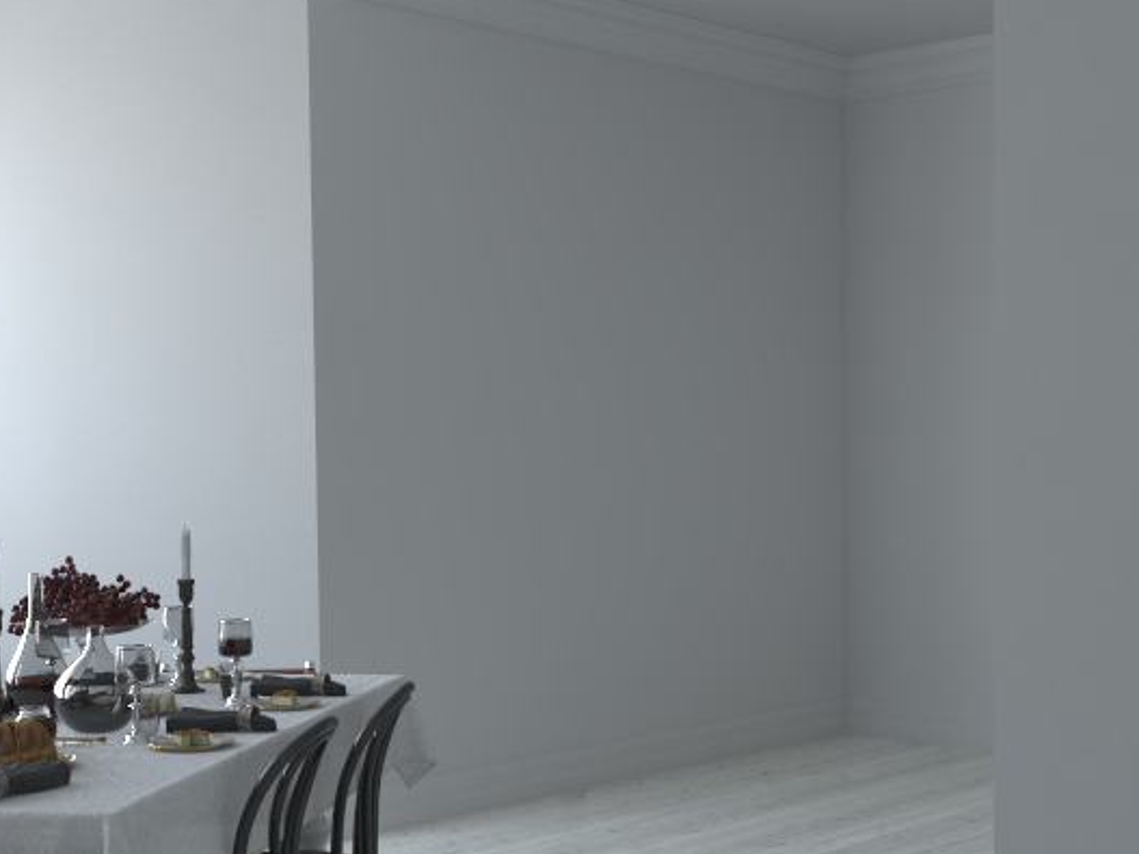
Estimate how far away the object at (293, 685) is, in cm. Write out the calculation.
Edges: (249, 685), (345, 686)
Actual size ≈ 25.1 cm
Size in the image = √((345 − 249)² + (686 − 685)²) = 96 px
Focal length ≈ 1920 px
Depth = focal length × actual size / size in the image = 1920 × 25.1 / 96 = 502.0 cm
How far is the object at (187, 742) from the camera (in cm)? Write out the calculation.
Edges: (147, 742), (236, 740)
Actual size ≈ 19.2 cm
Size in the image = √((236 − 147)² + (742 − 740)²) = 89 px
Depth = focal length × actual size / size in the image = 1920 × 19.2 / 89 = 414.2 cm
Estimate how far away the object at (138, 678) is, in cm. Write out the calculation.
Edges: (137, 644), (137, 741)
Actual size ≈ 21.5 cm
Size in the image = 741 − 644 = 97 px
Depth = focal length × actual size / size in the image = 1920 × 21.5 / 97 = 425.6 cm
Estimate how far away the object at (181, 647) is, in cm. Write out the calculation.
Edges: (177, 605), (183, 693)
Actual size ≈ 24.0 cm
Size in the image = √((183 − 177)² + (693 − 605)²) = 88 px
Depth = focal length × actual size / size in the image = 1920 × 24.0 / 88 = 523.6 cm
